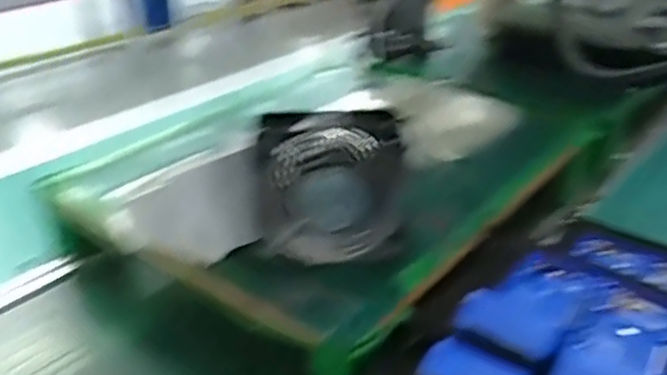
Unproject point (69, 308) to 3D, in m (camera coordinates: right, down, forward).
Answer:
(-0.363, 0.166, 0.917)

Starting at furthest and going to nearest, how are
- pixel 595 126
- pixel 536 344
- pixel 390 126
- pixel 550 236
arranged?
1. pixel 595 126
2. pixel 550 236
3. pixel 390 126
4. pixel 536 344

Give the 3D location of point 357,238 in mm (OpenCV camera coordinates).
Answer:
(24, 51, 674)

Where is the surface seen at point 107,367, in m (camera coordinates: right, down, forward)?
(-0.294, 0.234, 0.867)

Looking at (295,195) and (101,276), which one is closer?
(295,195)

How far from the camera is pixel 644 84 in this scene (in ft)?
3.896

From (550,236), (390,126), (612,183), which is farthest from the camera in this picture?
(612,183)

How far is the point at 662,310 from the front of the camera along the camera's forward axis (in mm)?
647

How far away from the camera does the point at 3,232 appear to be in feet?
4.123

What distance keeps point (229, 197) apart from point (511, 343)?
0.317 metres

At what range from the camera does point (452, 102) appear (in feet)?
3.537

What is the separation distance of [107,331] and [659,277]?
0.718 m

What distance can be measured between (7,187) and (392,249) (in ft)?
2.843

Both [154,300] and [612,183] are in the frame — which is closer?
[154,300]

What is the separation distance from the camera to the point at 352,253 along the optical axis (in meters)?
0.681

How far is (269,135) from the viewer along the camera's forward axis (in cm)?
63.0

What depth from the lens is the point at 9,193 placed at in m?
1.232

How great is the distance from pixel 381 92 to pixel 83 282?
0.554 meters

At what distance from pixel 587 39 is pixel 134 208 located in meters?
0.829

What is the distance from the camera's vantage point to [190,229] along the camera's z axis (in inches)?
28.40

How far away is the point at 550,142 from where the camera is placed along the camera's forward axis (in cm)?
107.3

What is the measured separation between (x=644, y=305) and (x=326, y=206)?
0.328m

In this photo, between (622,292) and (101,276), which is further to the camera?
(101,276)
